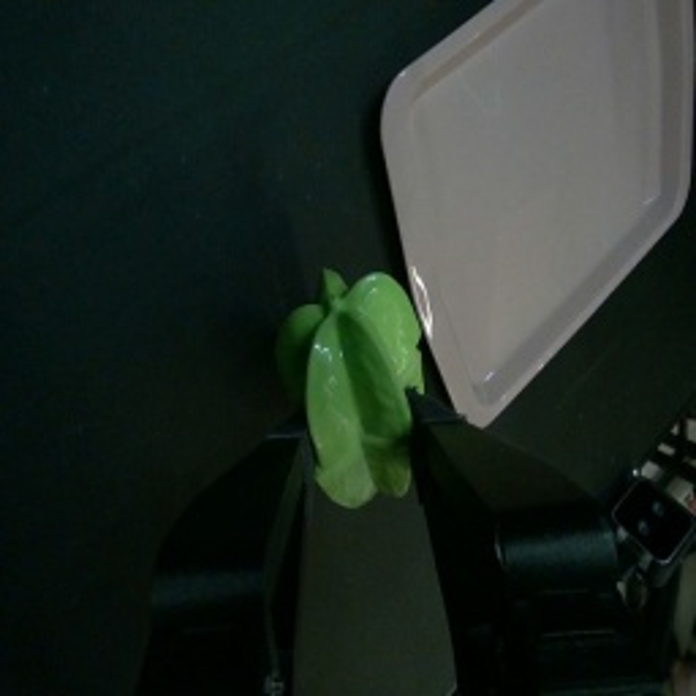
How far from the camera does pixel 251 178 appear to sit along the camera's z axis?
0.161 meters

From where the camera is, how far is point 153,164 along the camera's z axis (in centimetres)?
14.6

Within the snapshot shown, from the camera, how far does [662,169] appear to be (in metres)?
0.275

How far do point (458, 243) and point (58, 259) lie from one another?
0.553 ft

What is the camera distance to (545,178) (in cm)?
23.0

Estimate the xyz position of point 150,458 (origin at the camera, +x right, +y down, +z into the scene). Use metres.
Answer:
(-0.078, 0.032, 0.167)

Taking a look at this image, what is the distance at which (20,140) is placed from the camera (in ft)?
0.425

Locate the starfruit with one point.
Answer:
(354, 395)

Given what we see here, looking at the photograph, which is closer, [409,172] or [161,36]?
[161,36]

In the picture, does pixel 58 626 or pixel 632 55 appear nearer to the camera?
pixel 58 626

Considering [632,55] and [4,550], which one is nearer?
[4,550]

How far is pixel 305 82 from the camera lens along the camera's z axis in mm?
162

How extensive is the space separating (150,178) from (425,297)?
12.1 centimetres

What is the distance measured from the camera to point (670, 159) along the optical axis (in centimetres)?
27.2

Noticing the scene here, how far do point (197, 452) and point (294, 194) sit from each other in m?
0.088

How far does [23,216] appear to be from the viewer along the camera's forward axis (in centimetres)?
13.4

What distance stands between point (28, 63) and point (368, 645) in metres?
0.256

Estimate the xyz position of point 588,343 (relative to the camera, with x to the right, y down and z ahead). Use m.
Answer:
(0.159, -0.004, 0.282)
